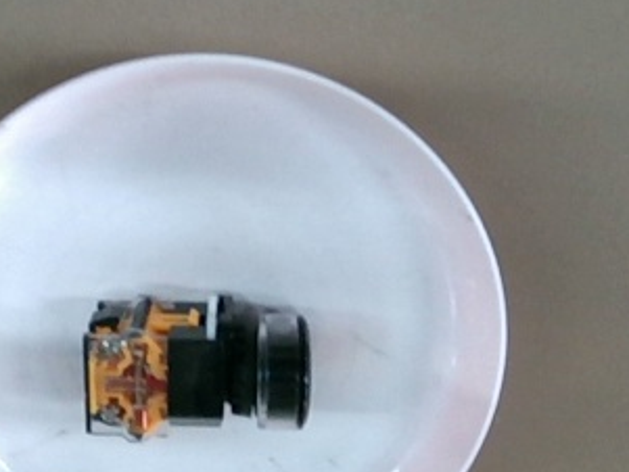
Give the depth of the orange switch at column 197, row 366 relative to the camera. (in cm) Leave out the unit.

23.3

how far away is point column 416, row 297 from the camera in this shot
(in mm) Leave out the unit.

264

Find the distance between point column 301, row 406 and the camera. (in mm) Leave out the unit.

240

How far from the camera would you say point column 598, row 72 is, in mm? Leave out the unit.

256

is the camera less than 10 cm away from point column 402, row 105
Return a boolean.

False

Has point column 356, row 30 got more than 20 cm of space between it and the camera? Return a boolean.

True

